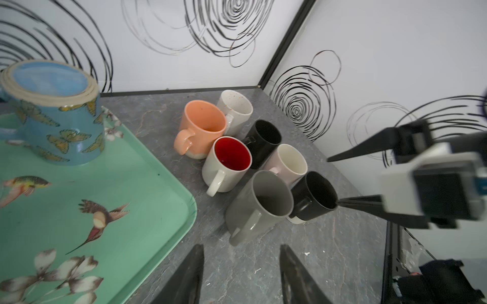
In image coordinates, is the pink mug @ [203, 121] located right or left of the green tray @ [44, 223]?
right
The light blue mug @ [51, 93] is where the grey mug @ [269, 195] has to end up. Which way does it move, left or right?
left
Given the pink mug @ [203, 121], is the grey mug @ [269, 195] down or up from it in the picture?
down
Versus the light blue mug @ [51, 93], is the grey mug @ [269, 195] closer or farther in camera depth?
farther
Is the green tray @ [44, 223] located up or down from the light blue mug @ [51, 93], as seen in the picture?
down
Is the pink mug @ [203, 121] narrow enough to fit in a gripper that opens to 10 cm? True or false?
true
